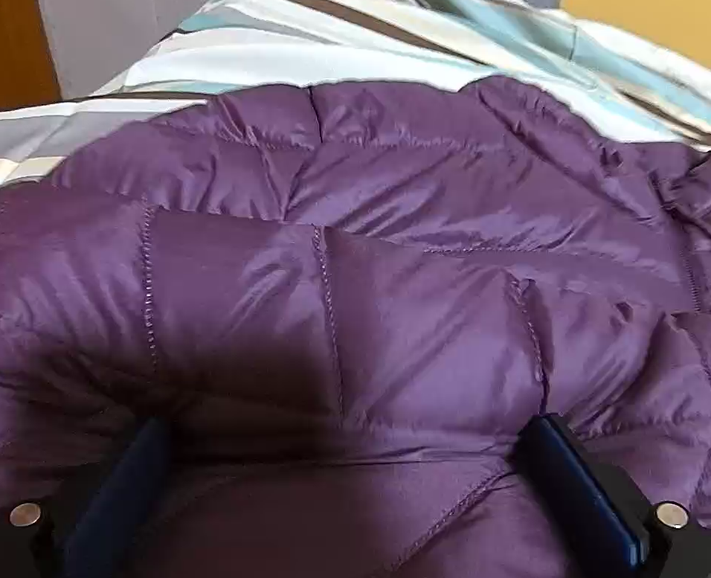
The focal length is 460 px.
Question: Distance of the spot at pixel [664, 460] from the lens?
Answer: around 9.9cm

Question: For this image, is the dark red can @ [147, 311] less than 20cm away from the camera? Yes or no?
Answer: not visible

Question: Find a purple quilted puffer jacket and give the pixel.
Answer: [387, 282]

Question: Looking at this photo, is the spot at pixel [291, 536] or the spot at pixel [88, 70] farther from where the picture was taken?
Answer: the spot at pixel [88, 70]

